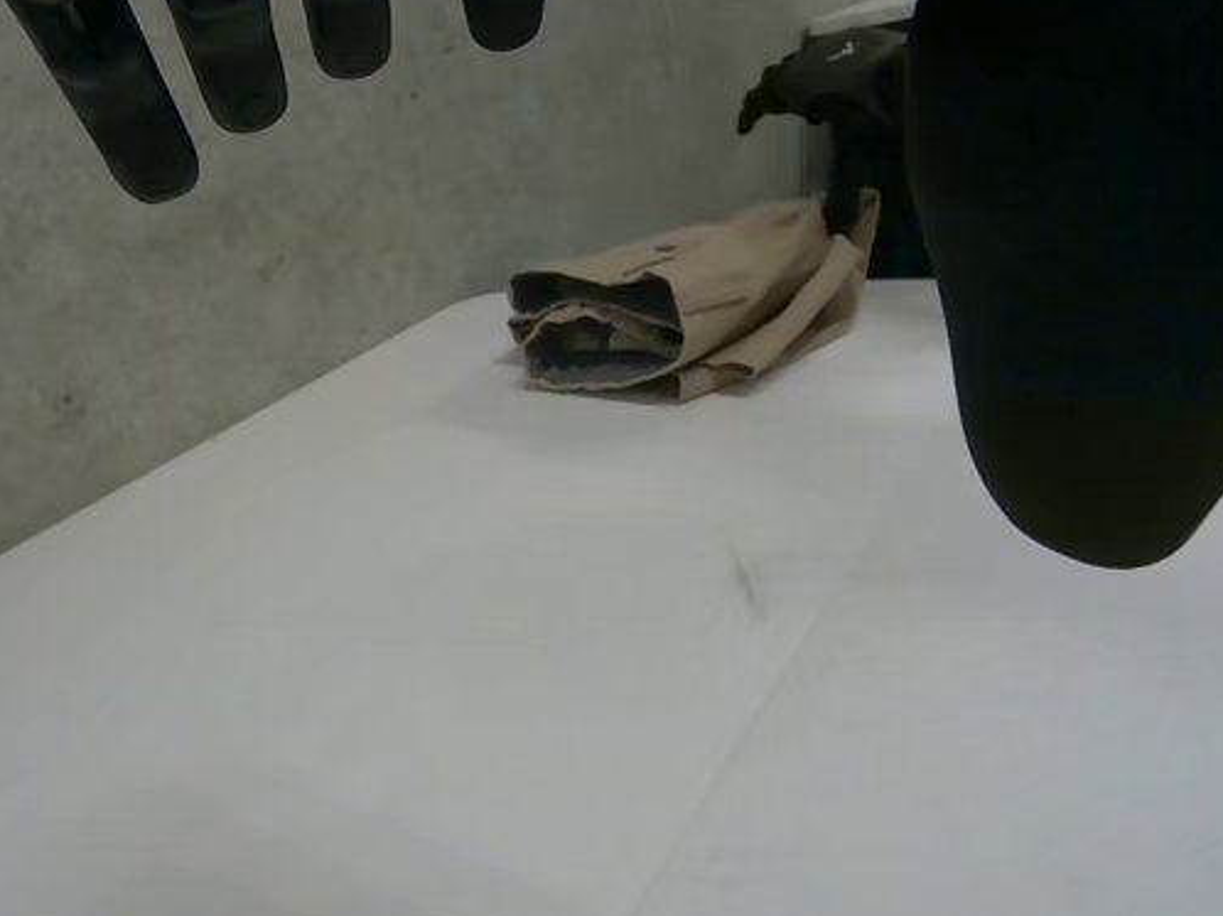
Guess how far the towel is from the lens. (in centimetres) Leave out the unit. 59.3
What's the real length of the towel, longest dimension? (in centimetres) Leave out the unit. 24.6
